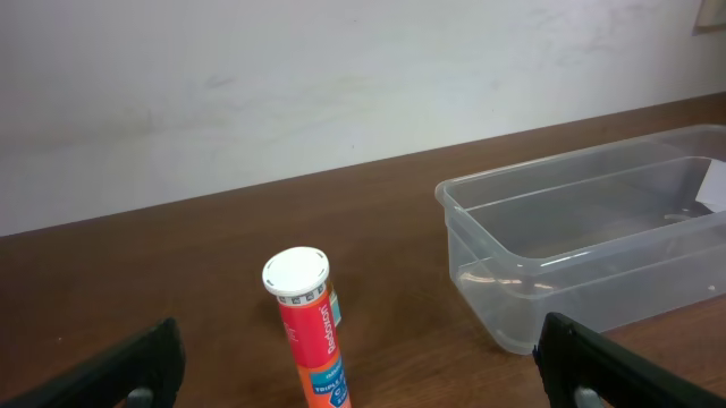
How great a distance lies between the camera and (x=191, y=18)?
49.5cm

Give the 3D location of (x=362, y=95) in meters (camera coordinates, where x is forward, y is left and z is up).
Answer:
(0.597, 0.002, 0.177)

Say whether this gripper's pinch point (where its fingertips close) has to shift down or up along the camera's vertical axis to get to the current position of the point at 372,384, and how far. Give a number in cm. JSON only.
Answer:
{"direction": "down", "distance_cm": 10.2}

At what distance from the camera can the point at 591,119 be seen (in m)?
0.716

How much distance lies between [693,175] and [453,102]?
0.351 meters

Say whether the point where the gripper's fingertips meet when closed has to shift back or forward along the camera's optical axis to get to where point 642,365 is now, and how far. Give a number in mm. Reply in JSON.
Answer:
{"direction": "back", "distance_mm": 29}

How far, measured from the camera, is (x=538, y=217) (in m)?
0.373

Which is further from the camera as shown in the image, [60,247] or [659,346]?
[60,247]

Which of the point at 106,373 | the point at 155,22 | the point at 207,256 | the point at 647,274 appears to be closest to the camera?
the point at 106,373

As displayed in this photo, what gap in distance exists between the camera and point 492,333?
0.300m

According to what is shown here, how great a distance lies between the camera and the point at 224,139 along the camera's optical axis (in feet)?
1.887

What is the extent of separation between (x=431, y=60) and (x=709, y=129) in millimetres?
369

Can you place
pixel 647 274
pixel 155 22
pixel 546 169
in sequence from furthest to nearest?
pixel 155 22 → pixel 546 169 → pixel 647 274

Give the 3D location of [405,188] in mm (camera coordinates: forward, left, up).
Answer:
(547, -62, 24)

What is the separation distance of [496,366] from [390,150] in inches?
17.18

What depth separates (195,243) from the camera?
1.572ft

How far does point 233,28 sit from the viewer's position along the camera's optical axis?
0.512 meters

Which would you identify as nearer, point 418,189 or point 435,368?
point 435,368

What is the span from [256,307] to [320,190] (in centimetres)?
24.5

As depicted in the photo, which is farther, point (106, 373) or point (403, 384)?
point (403, 384)

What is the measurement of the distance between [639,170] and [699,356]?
190mm

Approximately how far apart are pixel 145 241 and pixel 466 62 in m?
0.564

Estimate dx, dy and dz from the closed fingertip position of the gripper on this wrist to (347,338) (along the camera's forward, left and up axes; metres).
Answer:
(0.223, 0.013, -0.082)

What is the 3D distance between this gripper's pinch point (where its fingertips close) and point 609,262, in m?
0.225

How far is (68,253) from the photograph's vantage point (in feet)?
1.616

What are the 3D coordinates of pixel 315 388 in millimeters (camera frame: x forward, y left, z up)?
(213, 28, -107)

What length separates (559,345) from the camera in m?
0.086
